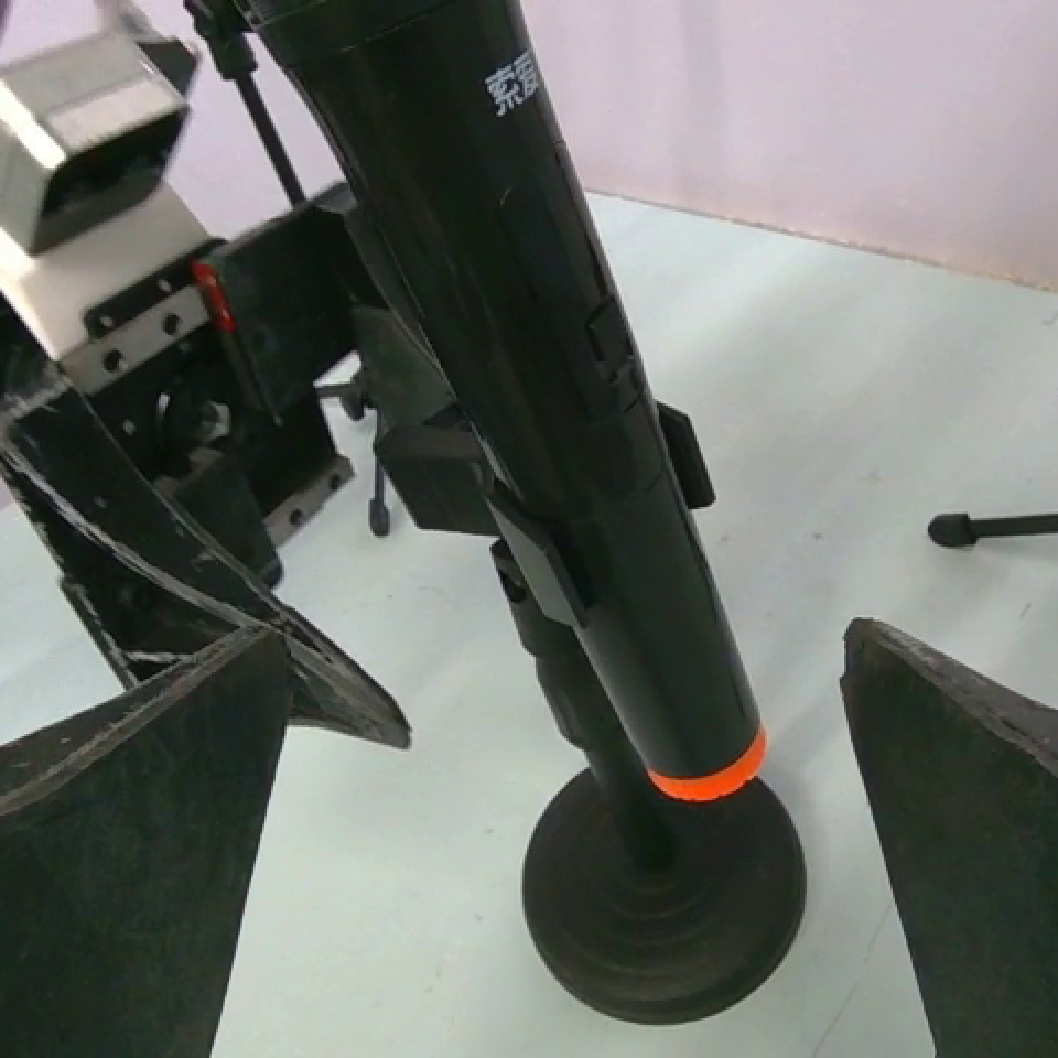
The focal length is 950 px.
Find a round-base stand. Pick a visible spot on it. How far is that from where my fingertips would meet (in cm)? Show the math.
Where the fingertips would meet: pixel (564, 642), depth ~ 14.9 cm
Round-base stand: pixel (660, 942), depth ~ 34.5 cm
Ahead = object depth - fingertip depth = 34.5 - 14.9 = 19.6 cm
Right of the fingertips ~ 3.4 cm
Down from the fingertips ~ 13.2 cm
Total distance = sqrt(ahead**2 + right**2 + down**2) = sqrt(19.6**2 + 3.4**2 + 13.2**2) = 23.9 cm
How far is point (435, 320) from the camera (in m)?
0.166
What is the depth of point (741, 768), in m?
0.238
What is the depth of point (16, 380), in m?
0.290
